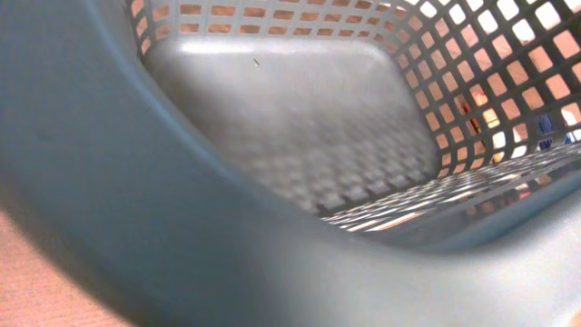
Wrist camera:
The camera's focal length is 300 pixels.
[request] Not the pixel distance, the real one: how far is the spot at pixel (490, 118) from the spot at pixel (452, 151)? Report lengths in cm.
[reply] 6.5
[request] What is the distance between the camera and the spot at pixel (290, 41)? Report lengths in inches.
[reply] 15.0
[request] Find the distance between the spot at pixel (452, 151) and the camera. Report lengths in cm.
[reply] 41.3
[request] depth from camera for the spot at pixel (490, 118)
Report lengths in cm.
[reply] 36.8
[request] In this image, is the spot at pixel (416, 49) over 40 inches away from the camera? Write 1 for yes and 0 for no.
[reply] 0
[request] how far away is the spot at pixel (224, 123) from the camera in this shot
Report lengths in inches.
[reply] 12.3
